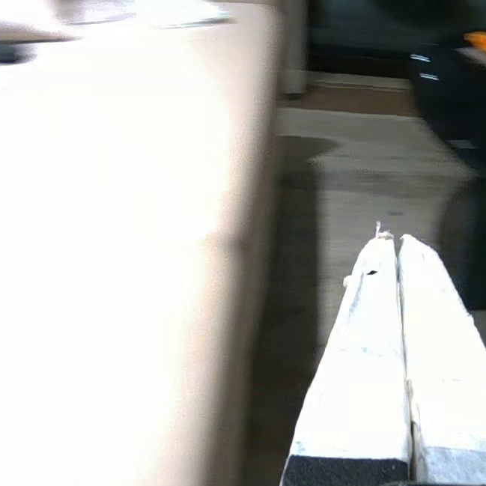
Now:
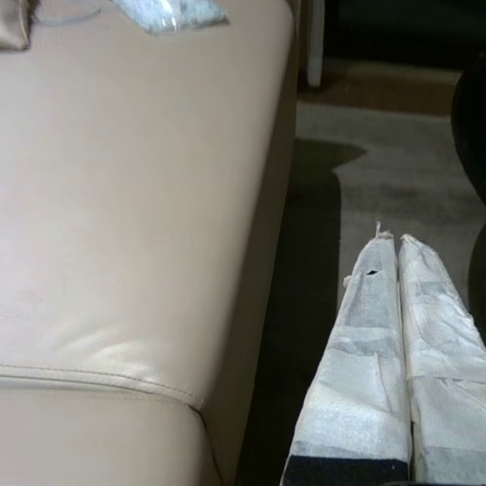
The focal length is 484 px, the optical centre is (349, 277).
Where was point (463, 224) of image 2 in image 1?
[430, 197]
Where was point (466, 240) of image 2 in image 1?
[434, 209]
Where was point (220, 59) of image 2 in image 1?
[223, 46]
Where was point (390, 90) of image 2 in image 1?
[360, 96]
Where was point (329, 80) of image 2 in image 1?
[306, 89]
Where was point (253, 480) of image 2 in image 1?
[261, 389]
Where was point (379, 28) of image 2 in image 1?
[347, 44]
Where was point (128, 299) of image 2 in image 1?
[179, 185]
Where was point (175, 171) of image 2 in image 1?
[200, 115]
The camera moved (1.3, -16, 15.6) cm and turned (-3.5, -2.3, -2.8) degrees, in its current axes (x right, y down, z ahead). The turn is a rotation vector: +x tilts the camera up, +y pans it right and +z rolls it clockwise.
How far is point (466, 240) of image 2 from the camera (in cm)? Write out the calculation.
Match in image 1: (434, 209)
Lens distortion: small
Corrected for the turn = (434, 209) rotated by (3.5, 2.3, 2.8) degrees = (459, 183)
Disparity in y = 183 - 240 = -57 px
Pixels from centre = 183 - 277 = -94 px
Depth = (focal length * move down - pixels from centre * move ahead) / disparity = (484 * (-16) - (-94) * 15.6) / (-57) = (-7744 - (-1466.4)) / (-57) = -6277.6 / (-57) = 110.1 cm
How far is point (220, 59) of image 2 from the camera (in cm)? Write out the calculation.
Match in image 1: (223, 46)
Lens distortion: small
Corrected for the turn = (223, 46) rotated by (3.5, 2.3, 2.8) degrees = (252, 5)
Disparity in y = 5 - 59 = -54 px
Pixels from centre = 5 - 277 = -272 px
Depth = (focal length * move down - pixels from centre * move ahead) / disparity = (484 * (-16) - (-272) * 15.6) / (-54) = (-7744 - (-4243.2)) / (-54) = -3500.8 / (-54) = 64.8 cm
